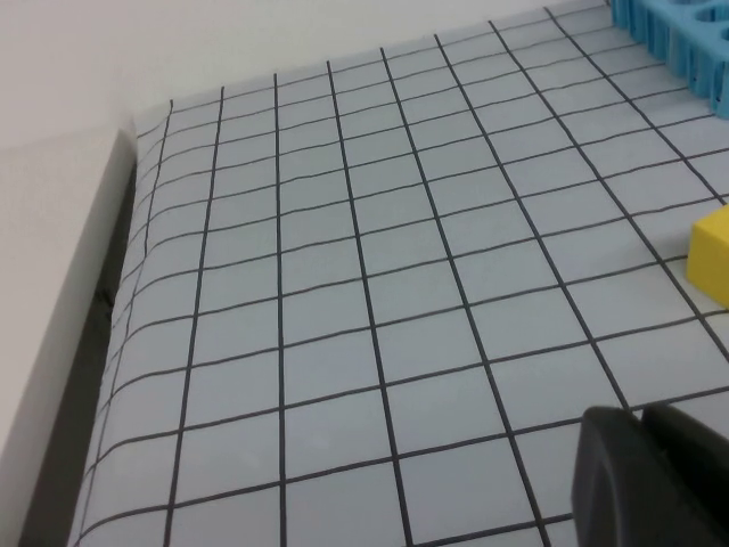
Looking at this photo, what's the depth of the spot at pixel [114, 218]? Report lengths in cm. 53.5 centimetres
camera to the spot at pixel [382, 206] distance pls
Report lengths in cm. 43.1 centimetres
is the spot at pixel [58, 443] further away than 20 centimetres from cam yes
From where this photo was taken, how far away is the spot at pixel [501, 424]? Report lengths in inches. 11.5 inches
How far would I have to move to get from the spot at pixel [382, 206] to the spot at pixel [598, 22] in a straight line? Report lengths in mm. 281 millimetres
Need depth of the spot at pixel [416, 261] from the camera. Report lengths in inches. 15.1 inches
